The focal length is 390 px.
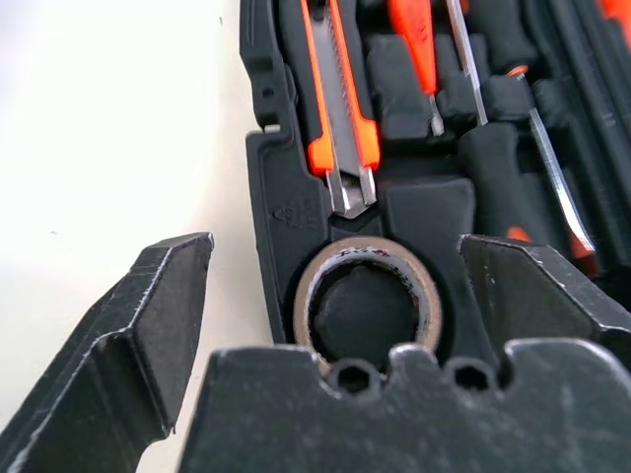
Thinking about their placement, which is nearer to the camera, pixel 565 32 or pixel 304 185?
pixel 304 185

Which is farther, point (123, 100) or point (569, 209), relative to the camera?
point (123, 100)

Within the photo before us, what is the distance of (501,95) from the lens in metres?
0.161

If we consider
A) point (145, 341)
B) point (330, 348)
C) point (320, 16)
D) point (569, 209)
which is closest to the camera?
point (145, 341)

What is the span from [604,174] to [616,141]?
13 millimetres

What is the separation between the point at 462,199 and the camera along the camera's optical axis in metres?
0.144

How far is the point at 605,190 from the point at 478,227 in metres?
0.054

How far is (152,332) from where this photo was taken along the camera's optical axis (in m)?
0.065

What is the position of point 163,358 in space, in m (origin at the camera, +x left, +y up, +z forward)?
(0.026, -0.022, 0.069)

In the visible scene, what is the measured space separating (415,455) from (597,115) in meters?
0.170

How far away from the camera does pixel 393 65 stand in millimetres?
163

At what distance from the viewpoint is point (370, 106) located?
0.155m

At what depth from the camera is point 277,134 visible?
143 mm

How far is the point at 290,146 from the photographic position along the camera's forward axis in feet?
0.474

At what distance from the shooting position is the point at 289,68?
0.156m

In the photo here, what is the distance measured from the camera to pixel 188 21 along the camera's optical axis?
197 mm

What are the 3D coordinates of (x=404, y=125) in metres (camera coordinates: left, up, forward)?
(-0.037, 0.044, 0.154)

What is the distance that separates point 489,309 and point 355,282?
0.049m

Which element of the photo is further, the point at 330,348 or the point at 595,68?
the point at 595,68

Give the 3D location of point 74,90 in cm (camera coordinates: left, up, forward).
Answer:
(11.0, 6.8, 18.1)

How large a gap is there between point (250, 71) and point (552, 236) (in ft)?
0.427

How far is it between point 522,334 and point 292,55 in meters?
0.133

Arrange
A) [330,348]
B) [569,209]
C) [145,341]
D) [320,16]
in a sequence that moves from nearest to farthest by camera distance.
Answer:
[145,341] → [330,348] → [569,209] → [320,16]
